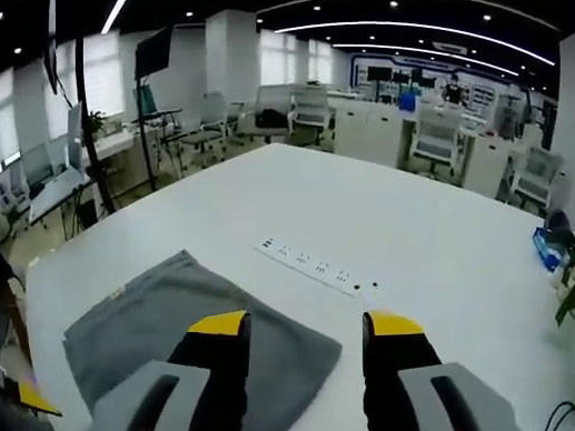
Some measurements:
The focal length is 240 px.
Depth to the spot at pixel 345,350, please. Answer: 10.9 in
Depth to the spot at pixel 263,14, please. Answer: 149.7 in
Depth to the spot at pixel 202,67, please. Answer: 159.9 in
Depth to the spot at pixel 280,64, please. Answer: 201.9 in
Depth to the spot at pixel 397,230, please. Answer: 19.6 in
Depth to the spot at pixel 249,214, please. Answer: 22.6 in
